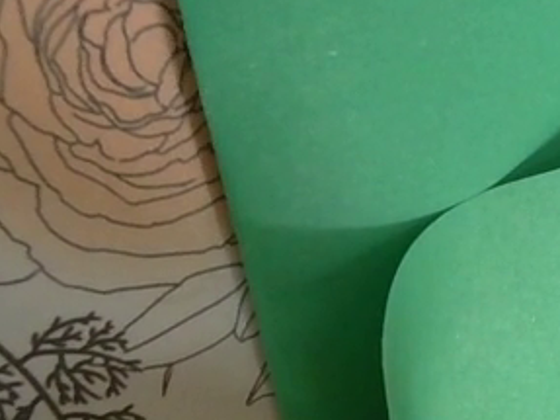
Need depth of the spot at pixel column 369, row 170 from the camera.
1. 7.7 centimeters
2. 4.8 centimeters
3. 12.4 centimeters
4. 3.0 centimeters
1.

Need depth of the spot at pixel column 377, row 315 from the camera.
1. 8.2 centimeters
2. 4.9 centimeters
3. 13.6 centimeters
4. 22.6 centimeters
1.

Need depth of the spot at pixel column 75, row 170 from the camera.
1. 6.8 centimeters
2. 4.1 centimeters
1.

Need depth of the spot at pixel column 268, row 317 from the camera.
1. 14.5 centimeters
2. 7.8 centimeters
2.

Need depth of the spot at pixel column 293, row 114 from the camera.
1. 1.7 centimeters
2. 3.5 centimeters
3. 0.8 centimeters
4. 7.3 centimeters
4.

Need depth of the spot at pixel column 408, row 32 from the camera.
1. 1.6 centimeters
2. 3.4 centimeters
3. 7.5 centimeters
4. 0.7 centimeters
3.

